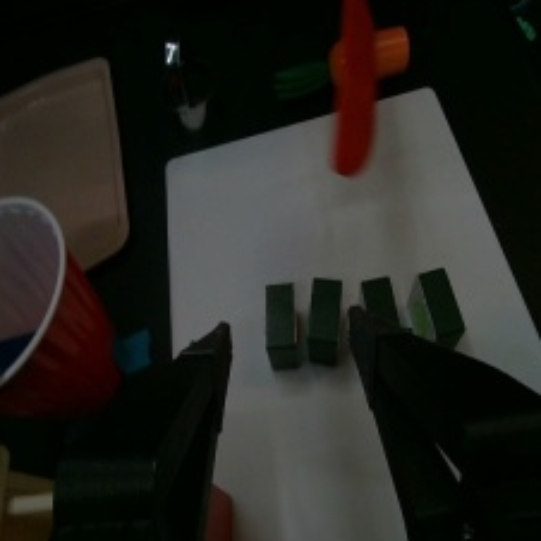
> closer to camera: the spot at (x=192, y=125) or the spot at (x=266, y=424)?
spot at (x=266, y=424)
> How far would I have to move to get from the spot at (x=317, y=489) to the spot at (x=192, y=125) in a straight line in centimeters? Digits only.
25.8
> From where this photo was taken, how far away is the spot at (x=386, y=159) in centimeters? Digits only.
31.7
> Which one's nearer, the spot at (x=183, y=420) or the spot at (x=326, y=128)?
spot at (x=183, y=420)
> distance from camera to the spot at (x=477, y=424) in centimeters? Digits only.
7.2
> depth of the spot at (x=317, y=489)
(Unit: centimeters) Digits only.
22.4
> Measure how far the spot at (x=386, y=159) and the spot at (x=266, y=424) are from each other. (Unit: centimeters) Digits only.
19.6
